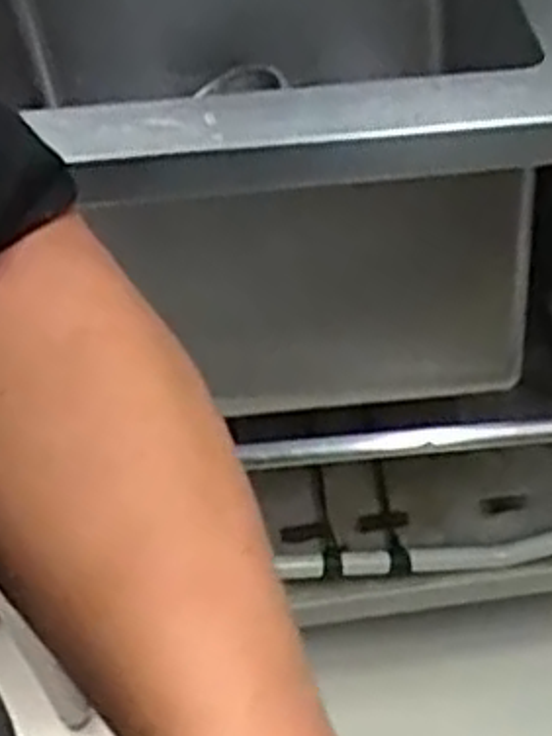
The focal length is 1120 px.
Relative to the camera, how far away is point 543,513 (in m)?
1.316

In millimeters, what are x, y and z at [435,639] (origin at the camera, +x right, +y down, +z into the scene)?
(201, 344, 1377)

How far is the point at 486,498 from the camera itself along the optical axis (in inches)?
52.65

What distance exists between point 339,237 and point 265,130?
16.9cm

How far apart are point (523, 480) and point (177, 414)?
3.580ft

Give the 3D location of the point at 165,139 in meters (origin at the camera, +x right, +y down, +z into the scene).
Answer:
(-0.078, -0.165, 0.862)

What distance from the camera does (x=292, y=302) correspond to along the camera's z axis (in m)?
1.069

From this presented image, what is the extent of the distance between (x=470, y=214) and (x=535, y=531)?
1.688 feet

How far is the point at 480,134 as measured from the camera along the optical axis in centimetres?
83.4

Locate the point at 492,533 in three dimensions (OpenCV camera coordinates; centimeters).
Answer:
(25.9, 19.8, 130.9)

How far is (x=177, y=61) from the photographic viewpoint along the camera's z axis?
1.502 metres

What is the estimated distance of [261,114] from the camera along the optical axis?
0.858m

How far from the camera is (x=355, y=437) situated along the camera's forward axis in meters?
1.093

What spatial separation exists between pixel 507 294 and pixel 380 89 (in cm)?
22.3

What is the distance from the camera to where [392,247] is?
38.42 inches

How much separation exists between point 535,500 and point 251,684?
1.097 m

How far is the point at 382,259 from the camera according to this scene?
992 mm
